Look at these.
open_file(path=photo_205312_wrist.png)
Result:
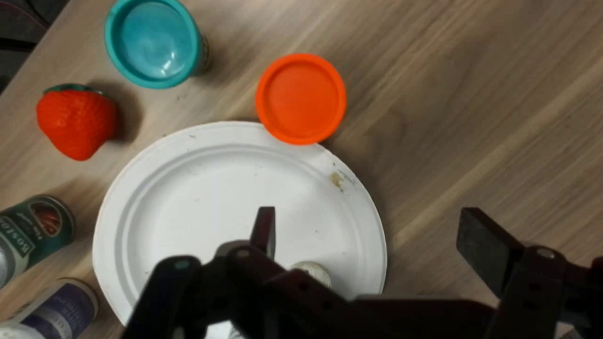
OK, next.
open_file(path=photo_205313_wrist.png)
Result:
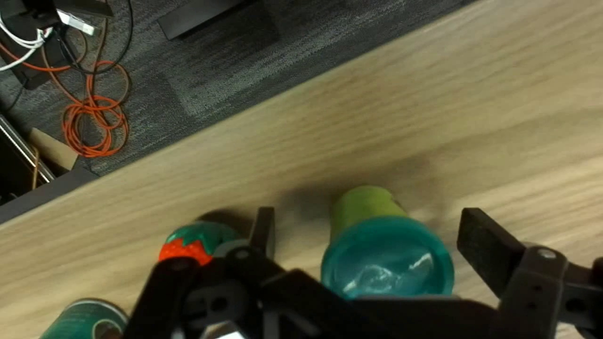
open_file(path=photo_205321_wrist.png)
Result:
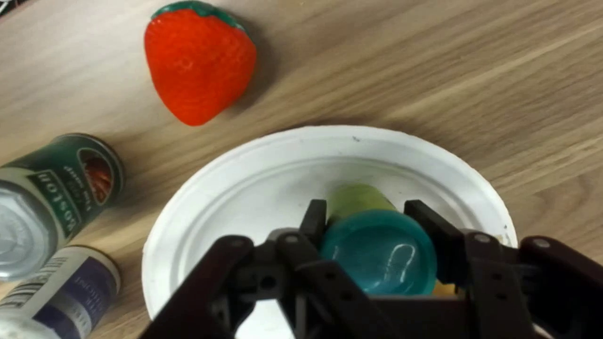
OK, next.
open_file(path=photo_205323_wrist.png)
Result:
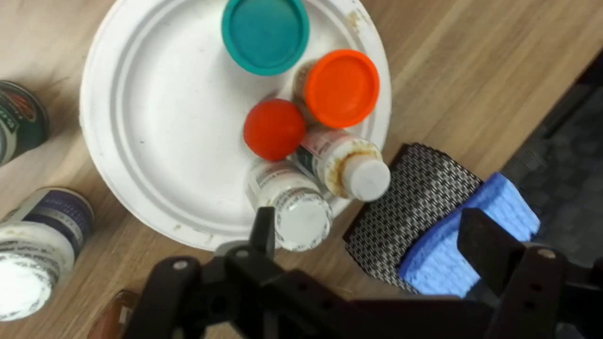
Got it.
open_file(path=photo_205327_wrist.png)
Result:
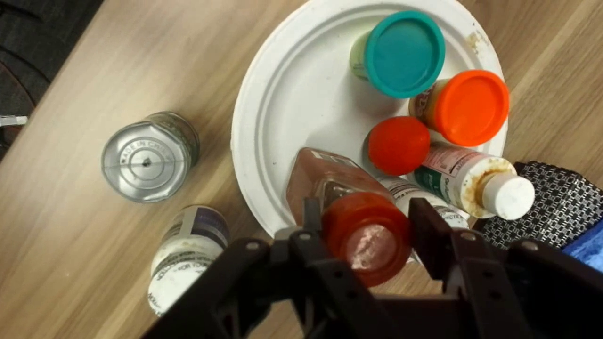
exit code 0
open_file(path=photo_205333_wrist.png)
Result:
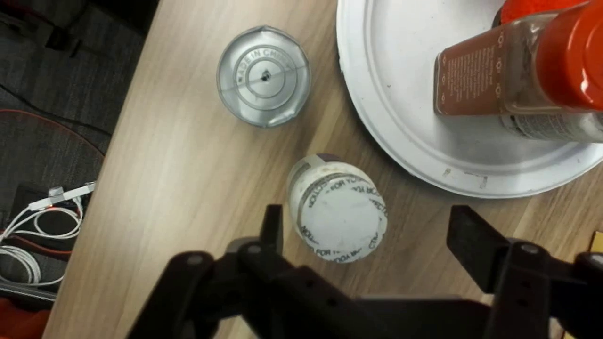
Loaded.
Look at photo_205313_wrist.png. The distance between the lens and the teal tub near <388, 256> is five inches.
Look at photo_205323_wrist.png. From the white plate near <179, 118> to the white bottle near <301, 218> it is five inches.
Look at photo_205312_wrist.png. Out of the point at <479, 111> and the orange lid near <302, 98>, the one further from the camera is the point at <479, 111>.
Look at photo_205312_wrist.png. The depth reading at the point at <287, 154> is nine inches.
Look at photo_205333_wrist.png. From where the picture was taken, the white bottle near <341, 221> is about six inches away.
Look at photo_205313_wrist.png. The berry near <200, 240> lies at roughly six inches from the camera.
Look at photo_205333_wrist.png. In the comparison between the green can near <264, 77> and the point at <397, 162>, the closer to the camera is the green can near <264, 77>.
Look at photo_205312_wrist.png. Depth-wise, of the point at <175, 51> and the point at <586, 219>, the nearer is the point at <175, 51>.
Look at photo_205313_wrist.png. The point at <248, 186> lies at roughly seven inches from the camera.
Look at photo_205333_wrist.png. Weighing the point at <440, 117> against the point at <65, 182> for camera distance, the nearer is the point at <440, 117>.
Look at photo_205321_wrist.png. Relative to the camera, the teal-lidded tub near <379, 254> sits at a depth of five inches.
